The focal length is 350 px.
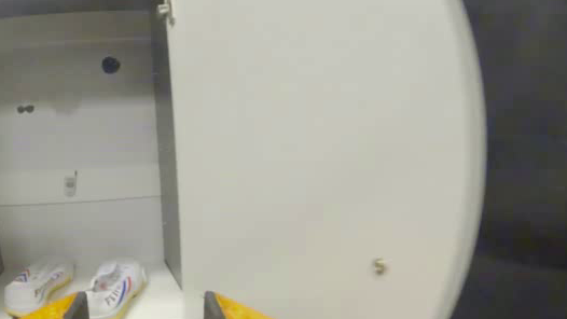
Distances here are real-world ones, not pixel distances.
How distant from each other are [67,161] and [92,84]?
0.596 ft

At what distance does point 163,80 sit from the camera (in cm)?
59.6

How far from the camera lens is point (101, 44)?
59.8 cm

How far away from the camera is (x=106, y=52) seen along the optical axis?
23.80 inches

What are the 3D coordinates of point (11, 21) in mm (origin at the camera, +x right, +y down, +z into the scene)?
(-510, -330, 494)

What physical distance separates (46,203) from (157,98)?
0.32m

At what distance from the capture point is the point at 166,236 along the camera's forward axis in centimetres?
63.9

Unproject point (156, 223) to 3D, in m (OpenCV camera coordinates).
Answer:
(-0.251, 0.152, 0.672)

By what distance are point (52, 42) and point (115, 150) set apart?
0.940 feet

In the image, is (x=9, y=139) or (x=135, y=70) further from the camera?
(x=135, y=70)

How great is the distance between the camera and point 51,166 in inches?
22.01

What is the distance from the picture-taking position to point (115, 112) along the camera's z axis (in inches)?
24.47

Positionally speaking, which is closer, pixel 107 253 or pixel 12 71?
pixel 12 71

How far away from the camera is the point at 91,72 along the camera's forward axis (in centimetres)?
59.2

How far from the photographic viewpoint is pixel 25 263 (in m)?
0.54

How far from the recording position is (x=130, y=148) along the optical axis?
0.64 meters

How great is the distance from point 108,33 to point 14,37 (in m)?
0.20

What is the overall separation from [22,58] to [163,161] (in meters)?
0.37

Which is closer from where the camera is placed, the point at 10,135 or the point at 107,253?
the point at 10,135

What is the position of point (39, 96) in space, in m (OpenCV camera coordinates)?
(-0.452, -0.143, 0.542)

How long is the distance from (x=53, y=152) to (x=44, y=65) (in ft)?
0.67
